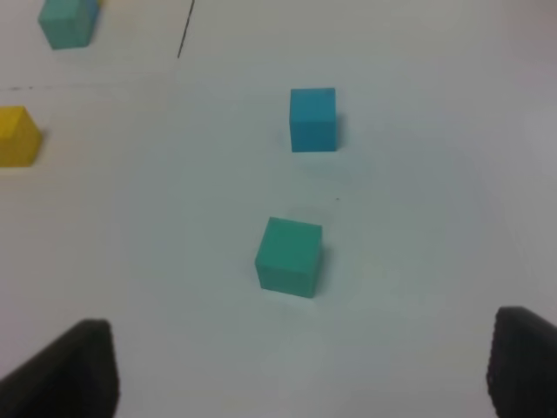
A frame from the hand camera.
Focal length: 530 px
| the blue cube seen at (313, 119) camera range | 450 millimeters. |
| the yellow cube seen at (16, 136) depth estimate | 479 millimeters. |
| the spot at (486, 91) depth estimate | 522 millimeters. |
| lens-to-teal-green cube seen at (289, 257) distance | 364 millimeters. |
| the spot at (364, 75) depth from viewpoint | 547 millimeters. |
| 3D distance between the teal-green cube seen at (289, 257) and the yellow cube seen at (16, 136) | 285 millimeters. |
